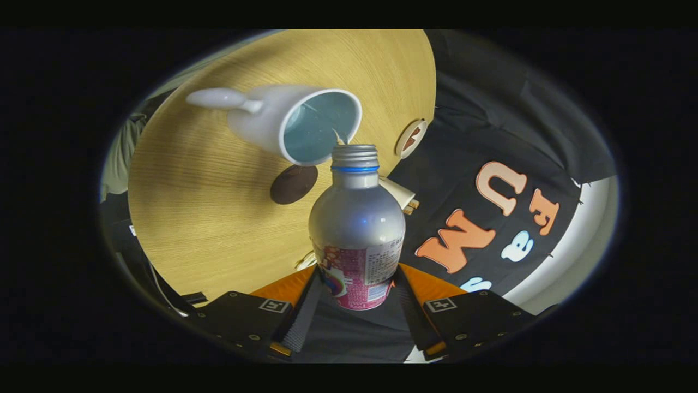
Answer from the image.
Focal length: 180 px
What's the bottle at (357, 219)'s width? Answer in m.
roughly 0.062 m

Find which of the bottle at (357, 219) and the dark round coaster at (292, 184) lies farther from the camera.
the dark round coaster

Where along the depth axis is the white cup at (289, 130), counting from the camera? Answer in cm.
roughly 16.1 cm

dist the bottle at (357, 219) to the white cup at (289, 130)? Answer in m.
roughly 0.133 m

